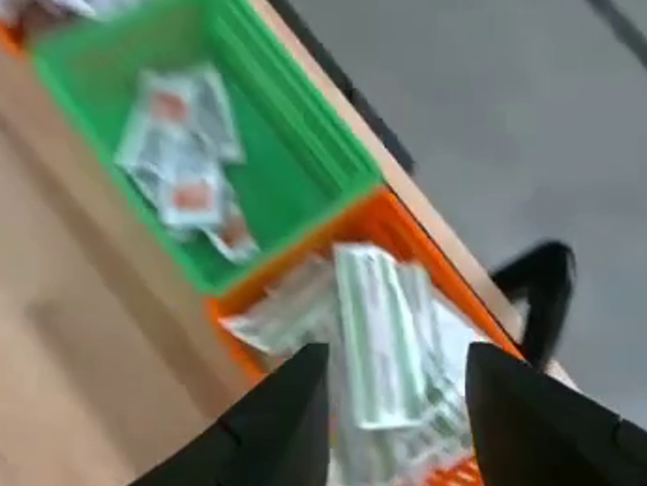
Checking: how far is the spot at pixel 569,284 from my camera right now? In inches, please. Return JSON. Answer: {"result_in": 12.9}
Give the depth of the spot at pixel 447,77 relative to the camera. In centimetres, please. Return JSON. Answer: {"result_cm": 145.5}
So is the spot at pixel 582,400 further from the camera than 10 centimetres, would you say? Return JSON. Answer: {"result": false}
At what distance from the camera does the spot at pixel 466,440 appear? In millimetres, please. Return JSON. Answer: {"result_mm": 267}
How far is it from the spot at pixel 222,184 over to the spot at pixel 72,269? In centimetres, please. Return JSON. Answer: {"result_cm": 9.2}
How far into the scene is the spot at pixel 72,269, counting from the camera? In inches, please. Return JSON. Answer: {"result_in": 13.0}
